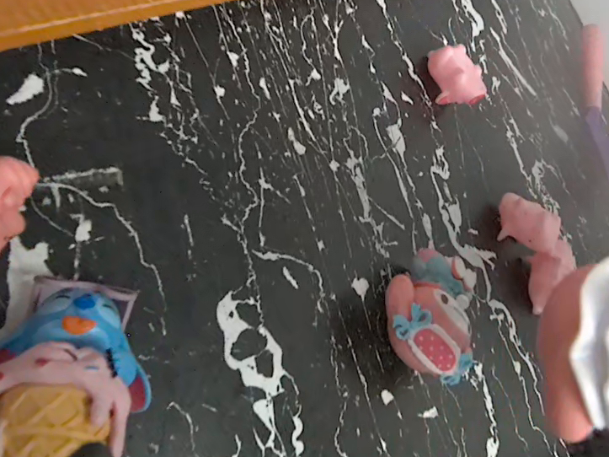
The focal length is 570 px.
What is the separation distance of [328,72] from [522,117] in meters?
0.225

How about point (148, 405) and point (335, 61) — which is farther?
point (335, 61)

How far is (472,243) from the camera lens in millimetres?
365

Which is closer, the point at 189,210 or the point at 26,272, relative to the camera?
the point at 26,272

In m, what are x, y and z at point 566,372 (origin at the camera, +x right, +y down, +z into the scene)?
(0.068, 0.034, 0.141)

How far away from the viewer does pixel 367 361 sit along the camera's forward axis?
0.285 metres

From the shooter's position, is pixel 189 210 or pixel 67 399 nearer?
pixel 67 399

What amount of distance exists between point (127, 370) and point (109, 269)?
5.0 cm

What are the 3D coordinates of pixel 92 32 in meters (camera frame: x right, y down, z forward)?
(-0.086, -0.077, 0.243)

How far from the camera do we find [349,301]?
288 millimetres

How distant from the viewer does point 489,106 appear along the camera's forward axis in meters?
0.432

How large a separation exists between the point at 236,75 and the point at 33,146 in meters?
0.099

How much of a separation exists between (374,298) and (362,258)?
2.1cm

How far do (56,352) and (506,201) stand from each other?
0.987 ft

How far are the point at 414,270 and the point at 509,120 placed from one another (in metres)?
0.208

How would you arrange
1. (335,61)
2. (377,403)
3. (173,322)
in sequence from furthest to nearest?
1. (335,61)
2. (377,403)
3. (173,322)

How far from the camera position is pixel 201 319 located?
0.240 meters

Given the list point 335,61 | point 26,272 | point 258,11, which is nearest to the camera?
point 26,272

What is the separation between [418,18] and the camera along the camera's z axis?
40.5cm

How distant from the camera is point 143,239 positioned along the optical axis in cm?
23.4

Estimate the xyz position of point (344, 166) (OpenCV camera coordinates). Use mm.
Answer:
(24, -33, 312)

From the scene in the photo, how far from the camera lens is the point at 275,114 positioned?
0.959 ft

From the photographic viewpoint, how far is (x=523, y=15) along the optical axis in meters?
0.529
